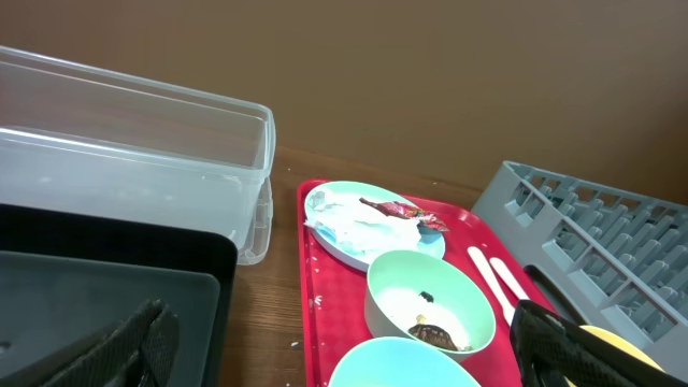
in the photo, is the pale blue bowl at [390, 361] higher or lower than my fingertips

lower

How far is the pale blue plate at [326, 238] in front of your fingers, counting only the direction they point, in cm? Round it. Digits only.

25

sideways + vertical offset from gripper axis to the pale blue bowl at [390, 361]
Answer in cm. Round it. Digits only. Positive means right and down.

(+4, +15)

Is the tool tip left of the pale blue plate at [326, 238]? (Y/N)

N

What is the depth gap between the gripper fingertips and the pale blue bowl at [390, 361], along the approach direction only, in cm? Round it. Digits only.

11

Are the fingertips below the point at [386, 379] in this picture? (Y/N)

N

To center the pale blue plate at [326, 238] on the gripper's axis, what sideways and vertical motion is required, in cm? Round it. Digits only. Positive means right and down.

(-2, +14)

